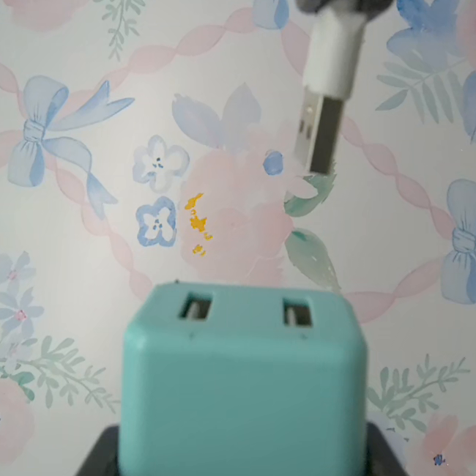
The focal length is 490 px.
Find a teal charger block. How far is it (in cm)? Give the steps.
Pixel: (242, 433)
Edge pixels: (119, 439), (365, 442)
Size in pixels = √((365 − 119)² + (442 − 439)²) = 246 px
Real size ≈ 4.0 cm
Distance from the camera = focal length × real size / size in pixels = 490 × 4.0 / 246 = 8.0 cm
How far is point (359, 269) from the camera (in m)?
0.613
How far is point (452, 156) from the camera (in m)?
0.628
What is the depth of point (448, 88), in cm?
64.3
